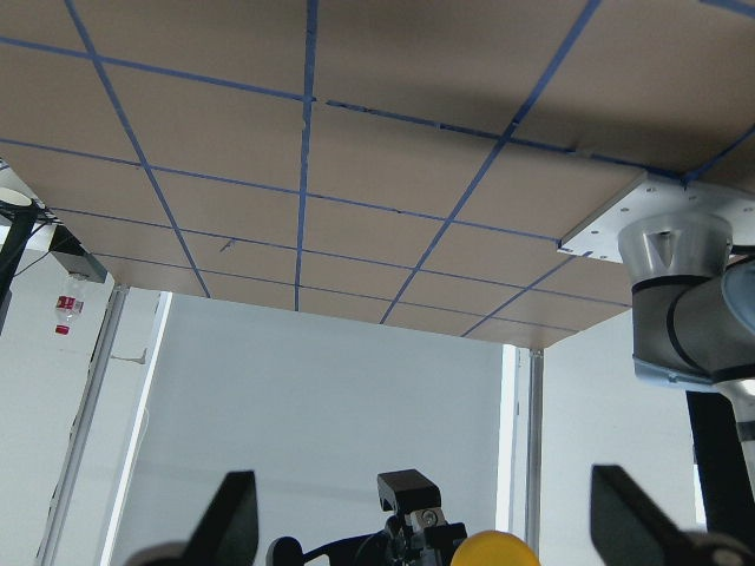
vertical error from the tool axis to the yellow cap, wrist view	Down 2.6 inches
the yellow cap forward separation from the gripper tips along the approach axis	2.8 inches
sideways offset of the yellow cap from fingertips	Right 1.4 inches
